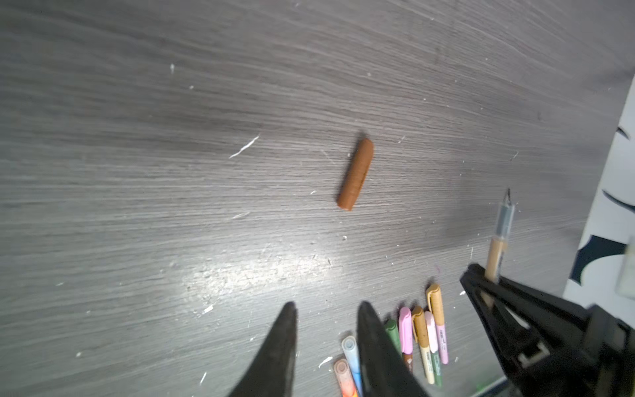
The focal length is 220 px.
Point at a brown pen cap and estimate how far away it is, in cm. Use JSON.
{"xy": [360, 164], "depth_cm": 18.3}
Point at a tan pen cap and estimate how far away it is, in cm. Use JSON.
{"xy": [433, 294], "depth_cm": 26.8}
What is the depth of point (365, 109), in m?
0.187
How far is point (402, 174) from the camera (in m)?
0.218
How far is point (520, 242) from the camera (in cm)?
35.8
